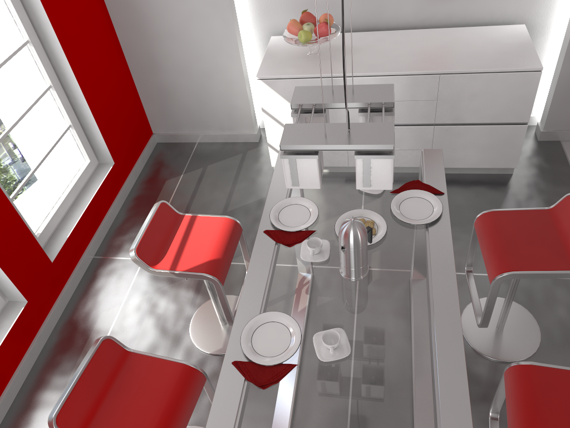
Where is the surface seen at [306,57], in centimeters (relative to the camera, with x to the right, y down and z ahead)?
(15, -110, 346)

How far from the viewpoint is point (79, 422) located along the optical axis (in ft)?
6.06

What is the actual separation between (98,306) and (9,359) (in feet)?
1.94

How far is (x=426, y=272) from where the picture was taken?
73.3 inches

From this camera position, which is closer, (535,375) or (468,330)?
(535,375)

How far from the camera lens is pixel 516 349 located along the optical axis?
2649 millimetres

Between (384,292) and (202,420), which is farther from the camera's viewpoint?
(202,420)

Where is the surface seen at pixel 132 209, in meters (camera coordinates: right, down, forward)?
(-1.19, -0.03, 3.87)

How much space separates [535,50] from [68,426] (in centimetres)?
329

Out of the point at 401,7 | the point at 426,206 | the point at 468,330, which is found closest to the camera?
the point at 426,206

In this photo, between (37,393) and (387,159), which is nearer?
(387,159)

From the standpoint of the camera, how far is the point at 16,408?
2767mm

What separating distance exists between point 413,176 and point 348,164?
311 millimetres

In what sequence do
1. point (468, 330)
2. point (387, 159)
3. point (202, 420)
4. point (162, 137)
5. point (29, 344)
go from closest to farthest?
point (387, 159), point (202, 420), point (468, 330), point (29, 344), point (162, 137)

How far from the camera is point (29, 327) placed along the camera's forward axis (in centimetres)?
294

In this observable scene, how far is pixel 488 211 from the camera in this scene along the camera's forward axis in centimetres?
241

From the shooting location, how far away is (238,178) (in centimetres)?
399

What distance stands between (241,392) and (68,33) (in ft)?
8.92

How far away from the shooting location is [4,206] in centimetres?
273

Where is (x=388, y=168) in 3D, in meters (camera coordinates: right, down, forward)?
(0.28, -0.12, 1.32)

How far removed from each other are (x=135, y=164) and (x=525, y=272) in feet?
10.3

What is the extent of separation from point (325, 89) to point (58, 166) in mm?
2502

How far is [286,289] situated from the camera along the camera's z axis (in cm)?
188
